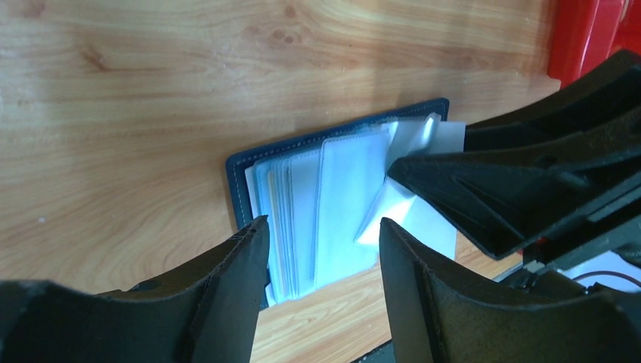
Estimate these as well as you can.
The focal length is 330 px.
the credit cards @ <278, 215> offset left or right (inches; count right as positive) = -0.9
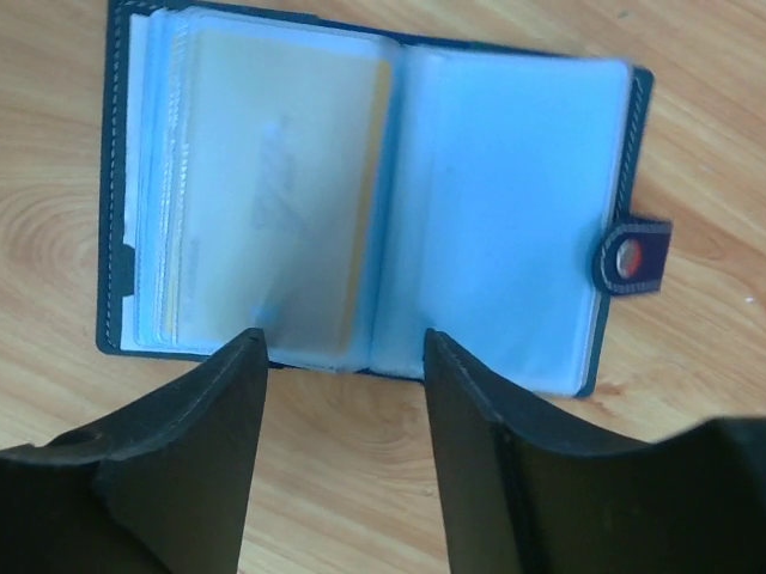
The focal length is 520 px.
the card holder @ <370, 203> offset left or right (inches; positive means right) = +0.5
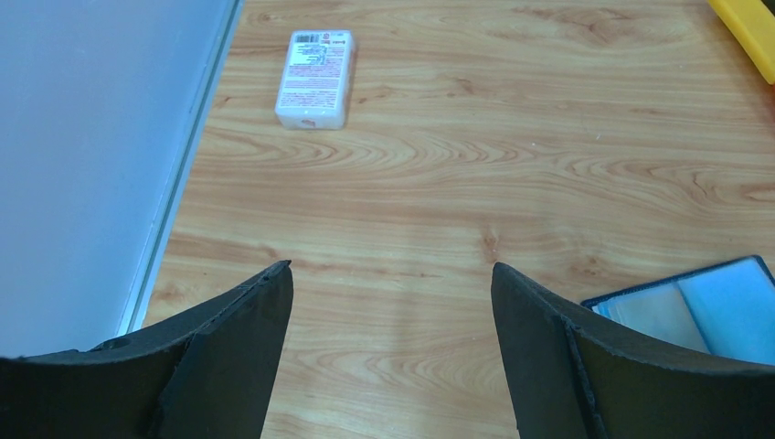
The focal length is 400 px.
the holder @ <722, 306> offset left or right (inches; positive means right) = +10.8
